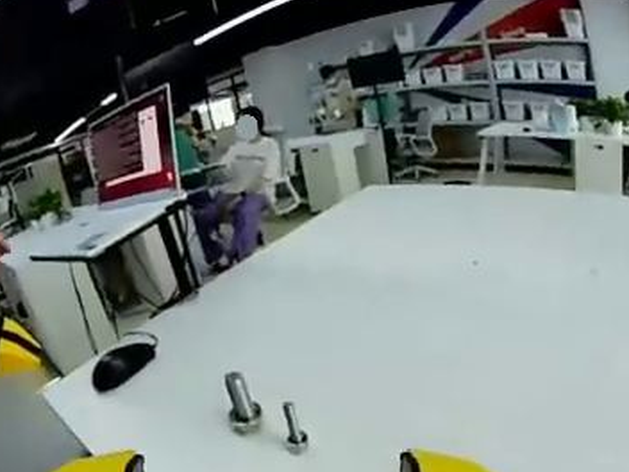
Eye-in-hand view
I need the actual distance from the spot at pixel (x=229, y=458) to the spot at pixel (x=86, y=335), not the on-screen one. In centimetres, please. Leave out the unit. 181.1
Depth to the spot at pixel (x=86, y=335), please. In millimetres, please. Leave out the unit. 1698
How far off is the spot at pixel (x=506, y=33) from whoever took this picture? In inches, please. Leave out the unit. 137.3
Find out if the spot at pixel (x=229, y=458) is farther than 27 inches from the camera No.
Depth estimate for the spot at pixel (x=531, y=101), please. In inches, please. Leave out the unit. 138.6
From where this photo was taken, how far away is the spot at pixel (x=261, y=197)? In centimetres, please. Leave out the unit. 228.6
